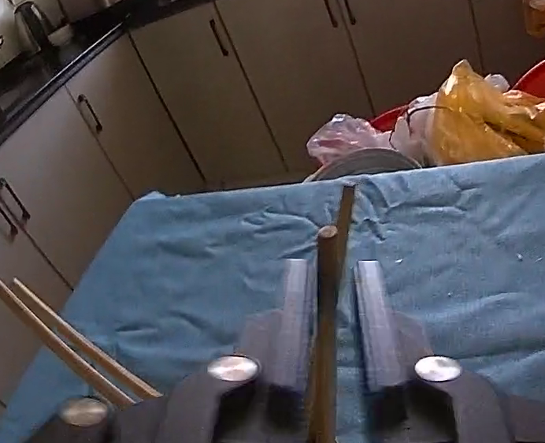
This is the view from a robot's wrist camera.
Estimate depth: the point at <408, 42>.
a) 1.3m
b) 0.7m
a)
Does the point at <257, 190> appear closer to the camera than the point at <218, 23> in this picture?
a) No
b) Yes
b)
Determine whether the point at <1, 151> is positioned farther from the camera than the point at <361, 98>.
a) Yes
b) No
b)
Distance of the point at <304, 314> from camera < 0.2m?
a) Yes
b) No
a)
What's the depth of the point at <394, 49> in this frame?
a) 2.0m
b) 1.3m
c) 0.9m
b)
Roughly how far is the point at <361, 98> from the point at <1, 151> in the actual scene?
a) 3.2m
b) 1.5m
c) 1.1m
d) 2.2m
c)
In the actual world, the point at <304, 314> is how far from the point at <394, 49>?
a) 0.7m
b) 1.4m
b)
